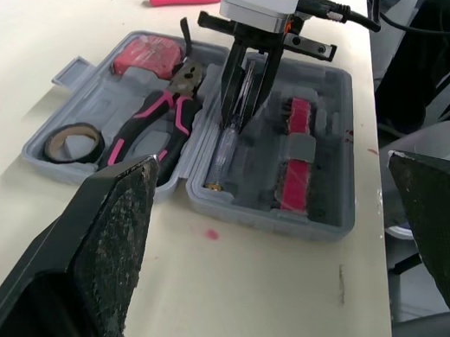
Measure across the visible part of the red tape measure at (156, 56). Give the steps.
True size ≈ 6.2 cm
Opposite edges: (119, 53), (182, 59)
Size in the image = √((182 - 119)² + (59 - 53)²) = 63 px
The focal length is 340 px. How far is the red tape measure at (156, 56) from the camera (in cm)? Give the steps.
Distance = focal length · true size / size in the image = 340 · 6.2 / 63 = 33.5 cm
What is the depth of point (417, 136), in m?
0.440
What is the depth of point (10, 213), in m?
0.222
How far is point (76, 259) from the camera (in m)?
0.056
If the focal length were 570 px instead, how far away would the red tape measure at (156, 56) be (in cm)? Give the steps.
Distance = focal length · true size / size in the image = 570 · 6.2 / 63 = 56.1 cm
